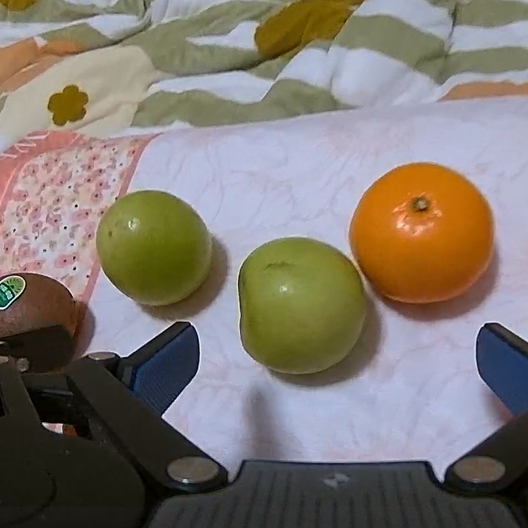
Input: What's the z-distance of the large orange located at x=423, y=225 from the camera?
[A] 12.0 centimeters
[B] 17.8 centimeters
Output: [B]
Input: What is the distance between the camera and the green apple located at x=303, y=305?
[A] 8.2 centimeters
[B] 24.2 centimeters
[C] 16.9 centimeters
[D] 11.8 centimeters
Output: [C]
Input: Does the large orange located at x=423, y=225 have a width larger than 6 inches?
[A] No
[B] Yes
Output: [A]
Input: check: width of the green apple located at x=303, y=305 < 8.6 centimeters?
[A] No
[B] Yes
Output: [B]
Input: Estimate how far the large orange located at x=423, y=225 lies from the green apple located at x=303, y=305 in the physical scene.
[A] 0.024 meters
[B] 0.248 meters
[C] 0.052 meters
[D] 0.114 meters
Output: [C]
